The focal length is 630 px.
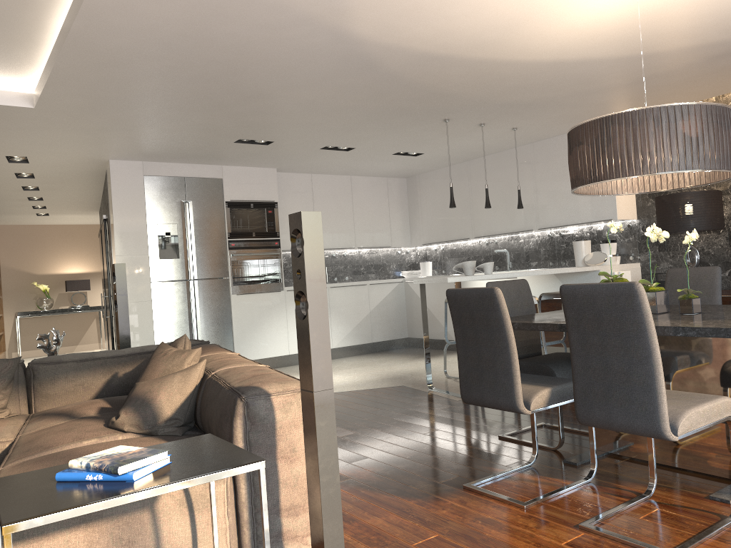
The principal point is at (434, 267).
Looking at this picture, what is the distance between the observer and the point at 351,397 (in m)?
5.56

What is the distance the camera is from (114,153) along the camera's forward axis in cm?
646

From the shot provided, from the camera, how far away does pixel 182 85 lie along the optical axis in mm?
4460

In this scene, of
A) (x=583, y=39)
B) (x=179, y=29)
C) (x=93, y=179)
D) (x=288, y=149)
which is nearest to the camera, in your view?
(x=179, y=29)

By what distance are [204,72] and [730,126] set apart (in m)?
3.27

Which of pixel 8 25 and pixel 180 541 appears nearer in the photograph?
pixel 180 541

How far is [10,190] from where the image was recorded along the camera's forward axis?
8122 millimetres

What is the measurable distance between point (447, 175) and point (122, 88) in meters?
4.86

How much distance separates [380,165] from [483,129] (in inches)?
82.8

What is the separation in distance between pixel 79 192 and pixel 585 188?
787 centimetres

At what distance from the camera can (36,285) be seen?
11916 millimetres

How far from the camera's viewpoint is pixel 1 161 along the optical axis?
6458mm

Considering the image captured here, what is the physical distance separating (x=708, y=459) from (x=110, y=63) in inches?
161

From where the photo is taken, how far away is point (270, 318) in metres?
7.75

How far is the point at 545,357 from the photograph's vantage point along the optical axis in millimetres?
3765

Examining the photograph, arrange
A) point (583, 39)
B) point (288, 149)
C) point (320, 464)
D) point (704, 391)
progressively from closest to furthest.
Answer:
point (320, 464), point (704, 391), point (583, 39), point (288, 149)

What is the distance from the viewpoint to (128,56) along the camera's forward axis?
384cm

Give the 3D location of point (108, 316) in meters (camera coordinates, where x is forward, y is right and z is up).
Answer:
(8.05, -4.18, -0.62)

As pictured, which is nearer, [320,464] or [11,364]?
[320,464]

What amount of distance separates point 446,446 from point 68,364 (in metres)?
2.35

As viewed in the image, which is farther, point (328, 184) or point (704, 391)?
point (328, 184)

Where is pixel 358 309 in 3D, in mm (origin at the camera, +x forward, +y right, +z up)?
(8521, -1030, -564)

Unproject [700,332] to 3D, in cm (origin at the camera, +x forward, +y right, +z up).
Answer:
(245, 104, -25)
